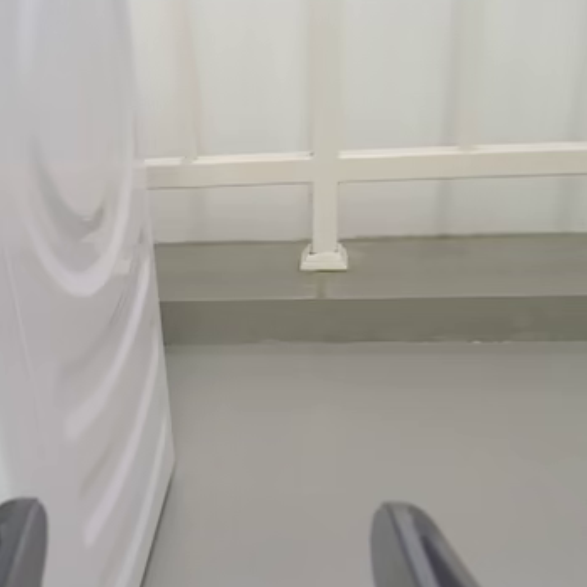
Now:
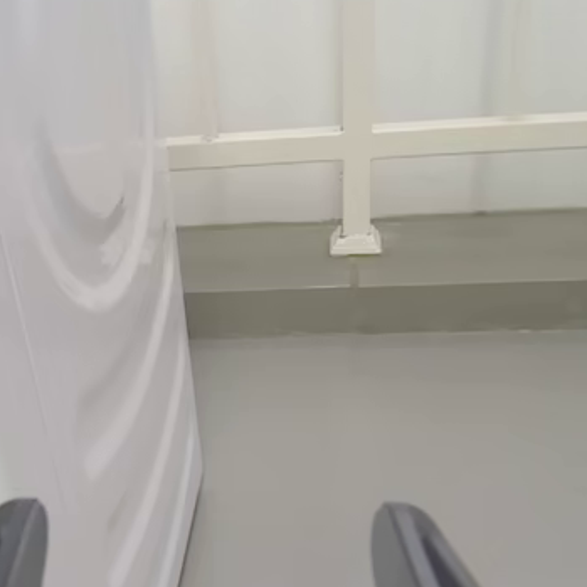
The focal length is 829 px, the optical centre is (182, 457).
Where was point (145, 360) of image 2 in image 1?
[122, 347]
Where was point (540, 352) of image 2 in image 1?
[490, 361]
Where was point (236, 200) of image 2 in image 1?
[215, 218]
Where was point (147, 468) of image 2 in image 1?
[120, 442]
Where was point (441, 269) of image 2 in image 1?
[401, 285]
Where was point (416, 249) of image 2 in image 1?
[380, 267]
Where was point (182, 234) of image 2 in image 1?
[160, 248]
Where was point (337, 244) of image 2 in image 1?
[306, 260]
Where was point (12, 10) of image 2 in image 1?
[12, 43]
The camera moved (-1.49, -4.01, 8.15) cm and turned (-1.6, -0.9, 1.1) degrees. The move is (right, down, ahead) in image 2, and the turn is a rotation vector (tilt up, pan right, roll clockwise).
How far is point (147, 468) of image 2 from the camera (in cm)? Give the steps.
Same point in image 1: (120, 442)
Lens distortion: small
Corrected for the turn = (120, 442) rotated by (1.6, 0.9, -1.1) degrees = (133, 420)
Parallax in y = 420 - 468 = -48 px
Pixels from centre = 420 - 457 = -37 px
Depth = (focal length * move down - pixels from centre * move ahead) / parallax = (829 * (-4.01) - (-37) * 8.15) / (-48) = (-3324.29 - (-301.55)) / (-48) = -3022.74 / (-48) = 63.0 cm
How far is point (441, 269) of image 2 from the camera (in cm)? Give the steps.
Same point in image 1: (401, 285)
Lens distortion: small
Corrected for the turn = (401, 285) rotated by (1.6, 0.9, -1.1) degrees = (413, 256)
Parallax in x = 413 - 441 = -28 px
Pixels from centre = 413 - 182 = 231 px
Depth = (focal length * move right - pixels from centre * move ahead) / parallax = (829 * (-1.49) - 231 * 8.15) / (-28) = (-1235.21 - 1882.65) / (-28) = -3117.86 / (-28) = 111.4 cm
